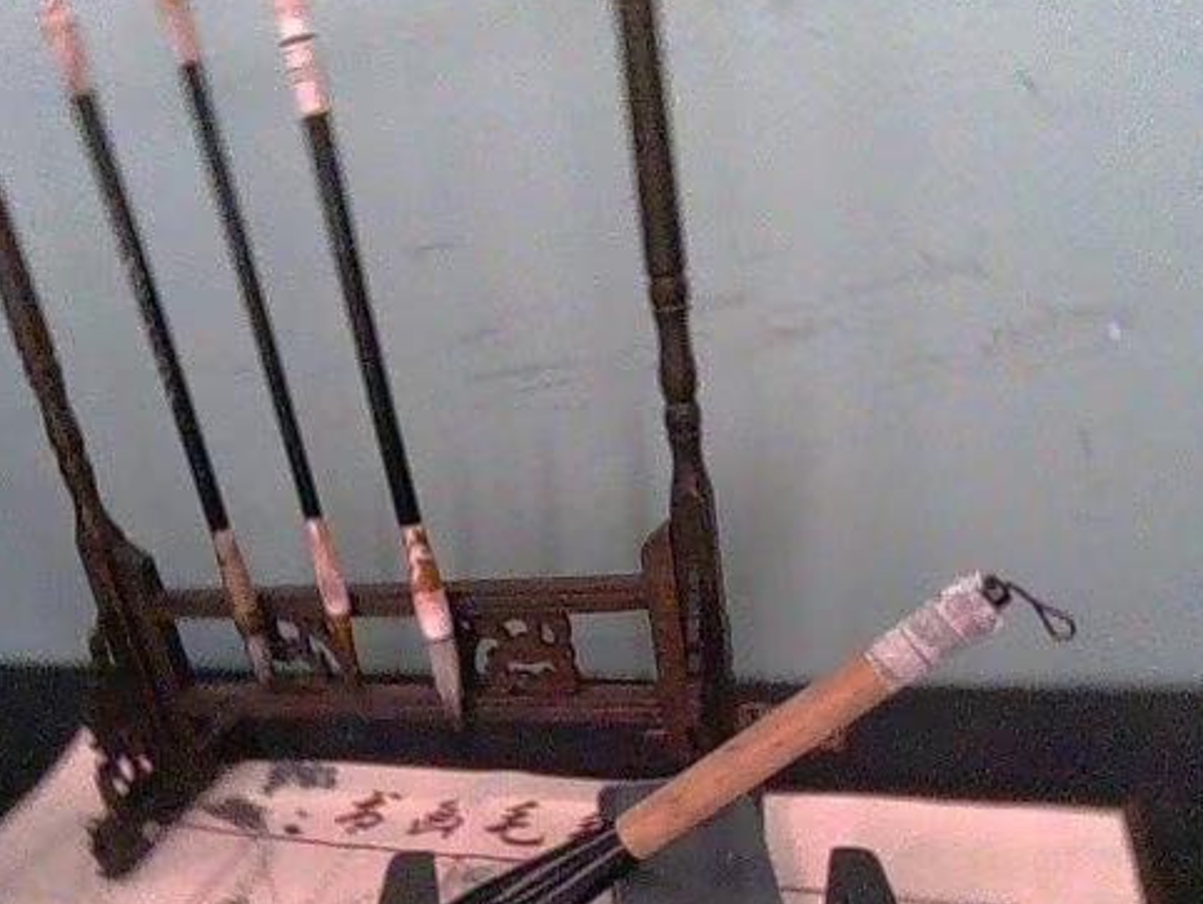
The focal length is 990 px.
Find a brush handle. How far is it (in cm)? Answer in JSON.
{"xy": [962, 613], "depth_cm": 23.3}
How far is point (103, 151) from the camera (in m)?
0.322
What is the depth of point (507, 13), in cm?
39.0
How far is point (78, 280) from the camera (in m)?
0.513
